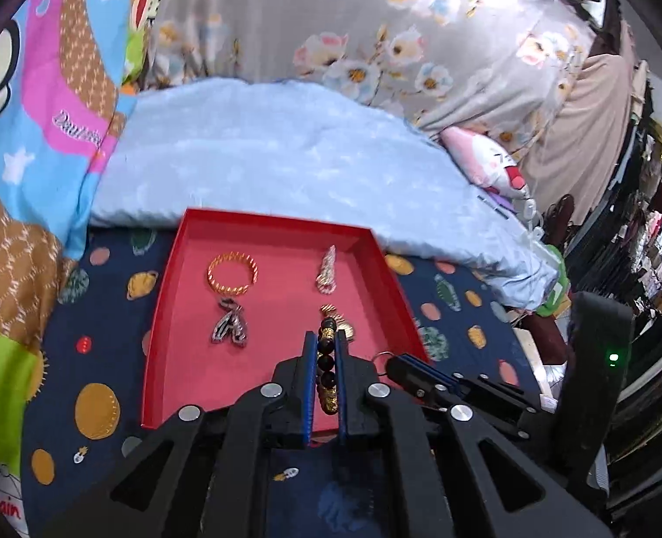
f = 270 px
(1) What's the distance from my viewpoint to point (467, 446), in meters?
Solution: Along the camera's viewing axis, point (467, 446) is 0.051 meters out.
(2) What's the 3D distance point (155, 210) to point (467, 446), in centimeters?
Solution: Measured in 3D, the distance from point (155, 210) to point (467, 446) is 35.1 centimeters.
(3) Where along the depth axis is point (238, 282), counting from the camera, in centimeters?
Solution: The camera sees point (238, 282) at a depth of 28.6 centimeters.
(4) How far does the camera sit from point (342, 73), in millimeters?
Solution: Along the camera's viewing axis, point (342, 73) is 836 millimeters out.
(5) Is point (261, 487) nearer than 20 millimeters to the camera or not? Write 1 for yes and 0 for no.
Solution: 0
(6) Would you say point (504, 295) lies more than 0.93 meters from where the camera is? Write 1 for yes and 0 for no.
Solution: 0
